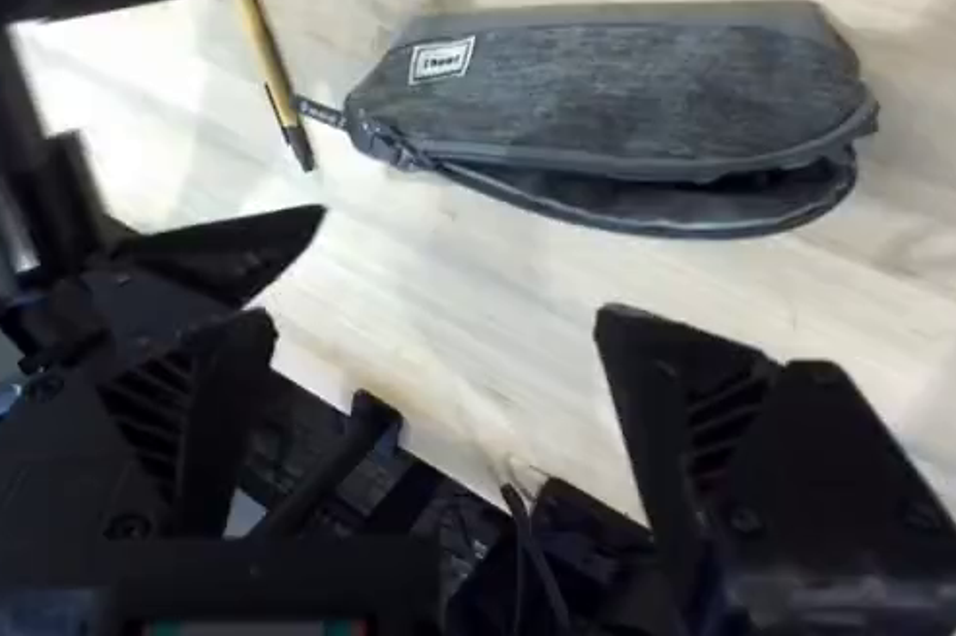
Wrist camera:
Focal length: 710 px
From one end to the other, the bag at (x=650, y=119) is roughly 229 millimeters.
